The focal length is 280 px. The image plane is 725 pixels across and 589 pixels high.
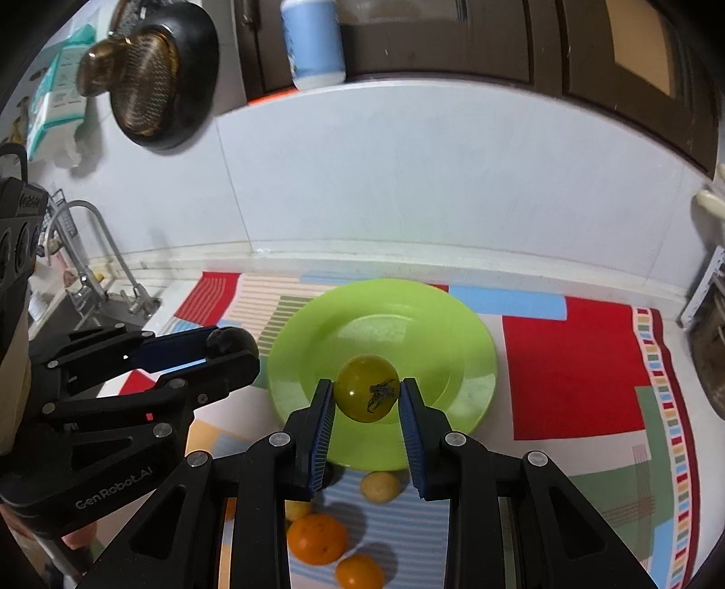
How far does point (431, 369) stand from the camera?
255 millimetres

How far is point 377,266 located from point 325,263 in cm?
6.7

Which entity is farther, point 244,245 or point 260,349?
point 244,245

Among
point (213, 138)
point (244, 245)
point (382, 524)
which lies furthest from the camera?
point (244, 245)

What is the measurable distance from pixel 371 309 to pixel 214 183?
0.888 ft

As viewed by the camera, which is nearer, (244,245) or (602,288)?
(602,288)

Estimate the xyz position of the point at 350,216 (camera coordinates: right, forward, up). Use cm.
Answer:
(-1.8, 31.3, 11.1)

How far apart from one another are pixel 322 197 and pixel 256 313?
0.550 feet

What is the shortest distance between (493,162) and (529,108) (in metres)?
0.07

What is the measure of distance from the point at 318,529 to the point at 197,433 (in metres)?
0.16

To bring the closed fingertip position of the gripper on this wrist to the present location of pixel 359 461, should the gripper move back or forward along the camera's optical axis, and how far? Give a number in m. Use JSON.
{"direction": "forward", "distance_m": 0.057}

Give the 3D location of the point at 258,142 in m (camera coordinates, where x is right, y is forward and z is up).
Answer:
(-0.125, 0.262, 0.195)

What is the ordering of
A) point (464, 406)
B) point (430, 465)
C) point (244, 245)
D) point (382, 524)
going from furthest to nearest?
point (244, 245) > point (464, 406) > point (382, 524) > point (430, 465)

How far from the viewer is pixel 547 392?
0.734 feet

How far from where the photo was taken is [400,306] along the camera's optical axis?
311 mm

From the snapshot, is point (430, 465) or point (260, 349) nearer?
point (430, 465)

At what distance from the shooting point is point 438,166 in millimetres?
249

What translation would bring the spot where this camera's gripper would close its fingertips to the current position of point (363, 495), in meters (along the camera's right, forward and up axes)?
(-0.003, 0.043, -0.098)

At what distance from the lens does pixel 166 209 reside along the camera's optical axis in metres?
0.35

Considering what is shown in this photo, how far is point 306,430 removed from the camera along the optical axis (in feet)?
0.27

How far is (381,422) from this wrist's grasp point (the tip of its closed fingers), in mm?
108

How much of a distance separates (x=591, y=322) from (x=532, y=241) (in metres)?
0.13

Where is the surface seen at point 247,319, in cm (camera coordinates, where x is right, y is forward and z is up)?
(-15.3, 33.7, -1.0)

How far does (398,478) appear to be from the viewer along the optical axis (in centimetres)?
18.9

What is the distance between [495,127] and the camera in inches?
8.03

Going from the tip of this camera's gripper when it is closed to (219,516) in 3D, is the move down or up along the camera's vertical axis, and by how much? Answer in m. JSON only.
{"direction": "down", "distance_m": 0.021}

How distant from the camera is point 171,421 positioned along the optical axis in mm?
75
